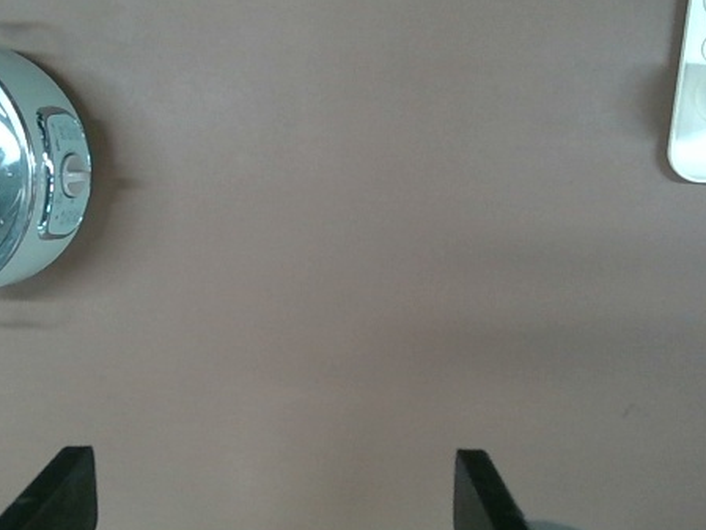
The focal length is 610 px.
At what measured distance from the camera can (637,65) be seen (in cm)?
61.9

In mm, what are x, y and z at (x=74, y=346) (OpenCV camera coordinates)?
(-310, 91, 659)

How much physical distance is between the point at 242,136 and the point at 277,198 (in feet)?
0.243

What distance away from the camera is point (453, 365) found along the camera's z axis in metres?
0.670

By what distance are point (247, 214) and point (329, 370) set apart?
191mm

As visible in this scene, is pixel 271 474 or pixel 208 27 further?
pixel 271 474

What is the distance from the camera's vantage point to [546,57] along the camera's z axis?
0.616 metres

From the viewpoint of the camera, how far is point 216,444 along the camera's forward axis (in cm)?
68.1

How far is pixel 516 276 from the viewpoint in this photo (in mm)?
654

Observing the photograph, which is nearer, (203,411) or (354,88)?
(354,88)

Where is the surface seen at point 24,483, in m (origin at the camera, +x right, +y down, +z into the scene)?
(-0.382, 0.255, 0.686)

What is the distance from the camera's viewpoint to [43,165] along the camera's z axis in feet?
1.662

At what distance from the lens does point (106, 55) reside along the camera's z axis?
0.607 m

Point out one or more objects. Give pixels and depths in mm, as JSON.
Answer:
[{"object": "tray", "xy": [686, 158], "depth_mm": 626}]

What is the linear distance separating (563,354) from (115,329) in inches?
19.19

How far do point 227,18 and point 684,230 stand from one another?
51.8 centimetres

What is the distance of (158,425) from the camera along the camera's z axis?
0.676m
